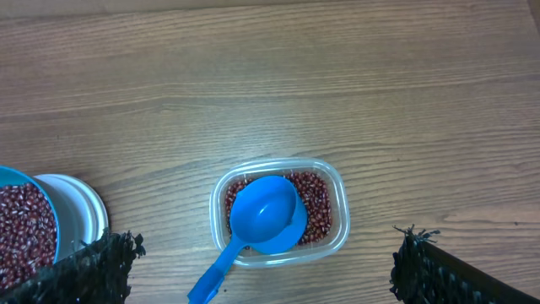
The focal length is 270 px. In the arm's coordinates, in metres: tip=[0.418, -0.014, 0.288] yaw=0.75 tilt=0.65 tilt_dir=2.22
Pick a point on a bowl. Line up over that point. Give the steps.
Bowl: pixel (256, 169)
Spot straight below the gripper: (253, 224)
Error right in the picture ≈ 0.003 m
Error up in the picture ≈ 0.062 m
Picture right, in the arm's axes = (cos(yaw), sin(yaw)) = (cos(0.75), sin(0.75)) = (0.732, 0.682)
Picture up, in the arm's axes = (-sin(yaw), cos(yaw)) = (-0.682, 0.732)
Move = error right × picture right + error up × picture up = 0.003 × (0.732, 0.682) + 0.062 × (-0.682, 0.732) = (-0.040, 0.047) m
New position = tip + move = (0.418, -0.014) + (-0.040, 0.047) = (0.378, 0.033) m
Distance to move = √((-0.040)² + 0.047²) = 0.062 m
Already lined up (within 0.02 m)? 0.062 ≥ 0.02, so no
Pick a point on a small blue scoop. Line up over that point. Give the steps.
Small blue scoop: pixel (268, 214)
Spot straight below the gripper: (253, 224)
Error right in the picture ≈ 0.015 m
Error up in the picture ≈ 0.010 m
Picture right, in the arm's axes = (cos(yaw), sin(yaw)) = (cos(0.75), sin(0.75)) = (0.732, 0.682)
Picture up, in the arm's axes = (-sin(yaw), cos(yaw)) = (-0.682, 0.732)
Move = error right × picture right + error up × picture up = 0.015 × (0.732, 0.682) + 0.010 × (-0.682, 0.732) = (0.004, 0.018) m
New position = tip + move = (0.418, -0.014) + (0.004, 0.018) = (0.422, 0.004) m
Distance to move = √(0.004² + 0.018²) = 0.018 m
Already lined up (within 0.02 m)? 0.018 < 0.02, so yes
